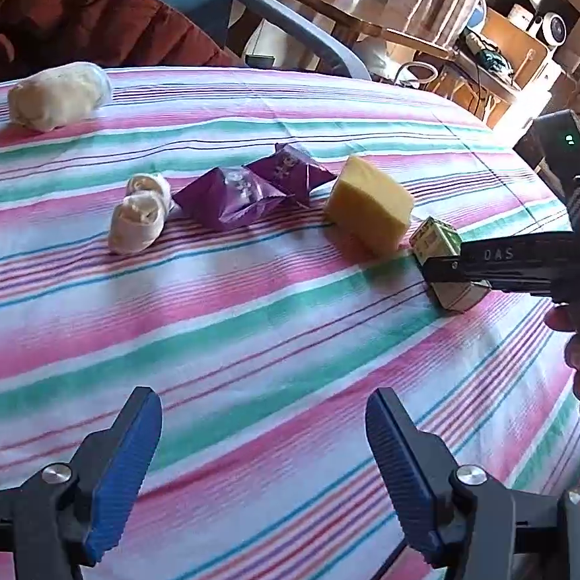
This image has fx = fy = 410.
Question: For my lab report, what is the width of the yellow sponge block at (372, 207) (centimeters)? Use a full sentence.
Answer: The span of the yellow sponge block at (372, 207) from edge to edge is 6.1 centimeters.

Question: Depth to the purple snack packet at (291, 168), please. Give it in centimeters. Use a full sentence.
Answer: The z-distance from the camera to the purple snack packet at (291, 168) is 28.1 centimeters.

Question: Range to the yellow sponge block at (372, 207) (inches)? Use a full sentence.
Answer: In this image, the depth of the yellow sponge block at (372, 207) is roughly 10.9 inches.

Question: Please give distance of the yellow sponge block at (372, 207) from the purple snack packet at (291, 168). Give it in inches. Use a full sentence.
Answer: The real-world distance between the yellow sponge block at (372, 207) and the purple snack packet at (291, 168) is approximately 2.5 inches.

